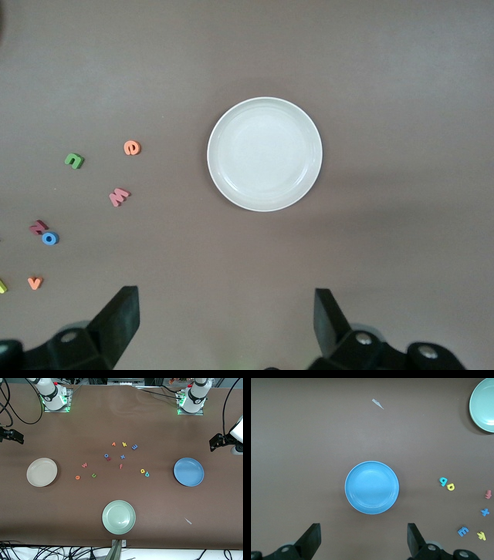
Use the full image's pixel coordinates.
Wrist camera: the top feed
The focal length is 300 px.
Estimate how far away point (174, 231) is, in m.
0.566
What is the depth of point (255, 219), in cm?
56.4
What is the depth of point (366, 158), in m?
0.543
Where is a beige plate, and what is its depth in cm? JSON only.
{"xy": [265, 152], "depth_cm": 53.3}
